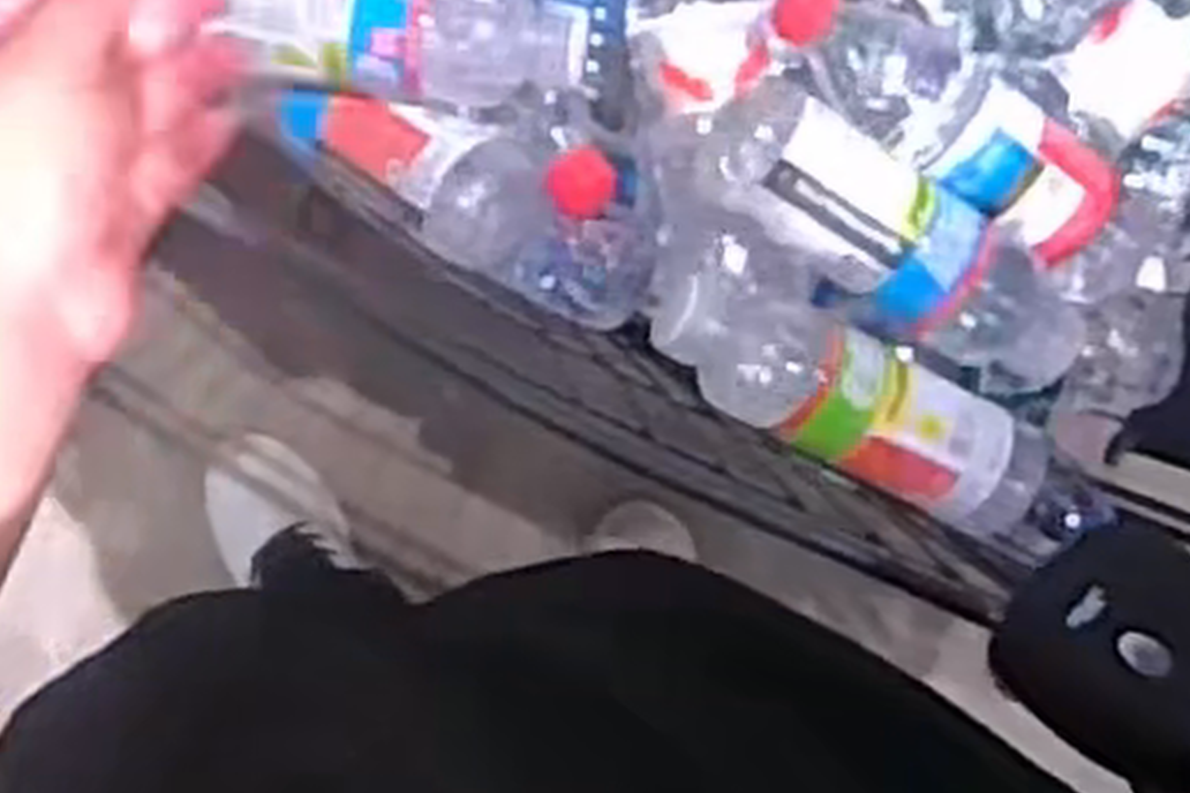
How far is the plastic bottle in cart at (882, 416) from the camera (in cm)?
85.6
